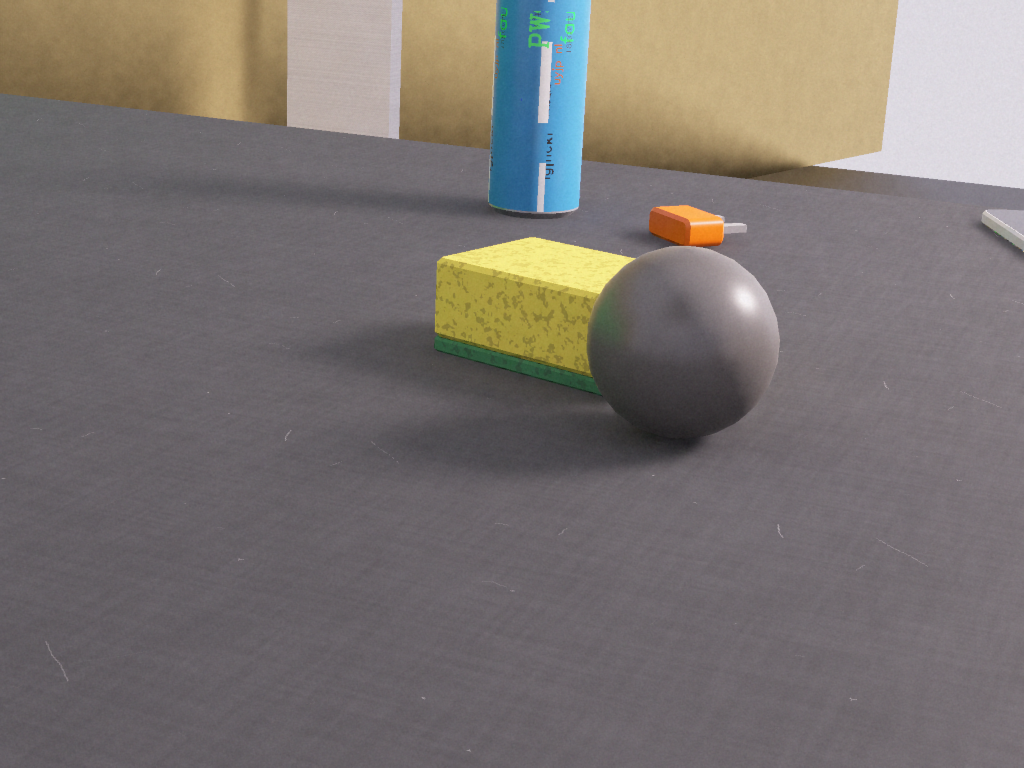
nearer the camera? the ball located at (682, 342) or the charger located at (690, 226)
the ball
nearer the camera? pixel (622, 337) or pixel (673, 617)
pixel (673, 617)
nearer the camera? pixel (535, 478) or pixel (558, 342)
pixel (535, 478)
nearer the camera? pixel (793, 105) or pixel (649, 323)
pixel (649, 323)
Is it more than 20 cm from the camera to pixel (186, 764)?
yes
